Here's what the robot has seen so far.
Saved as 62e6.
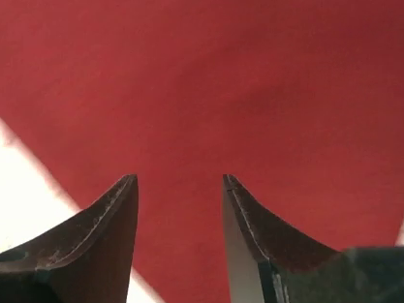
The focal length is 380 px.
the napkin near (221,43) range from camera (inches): 8
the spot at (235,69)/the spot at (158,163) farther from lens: spot at (158,163)
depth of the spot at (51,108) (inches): 10
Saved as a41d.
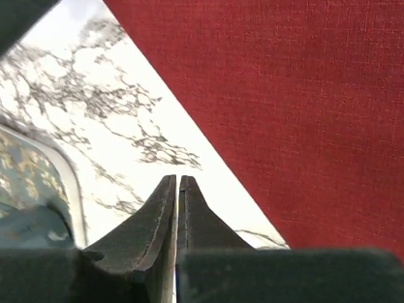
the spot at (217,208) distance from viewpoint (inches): 10
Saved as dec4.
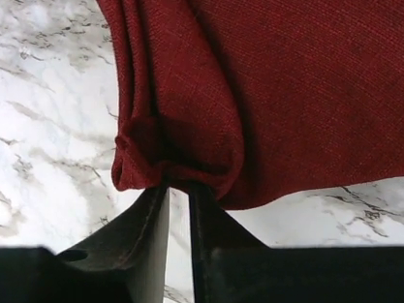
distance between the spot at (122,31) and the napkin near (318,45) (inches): 3
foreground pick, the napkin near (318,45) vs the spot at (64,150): napkin near (318,45)
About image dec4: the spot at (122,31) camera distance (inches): 5
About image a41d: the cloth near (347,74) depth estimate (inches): 7
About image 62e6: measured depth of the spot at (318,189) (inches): 9
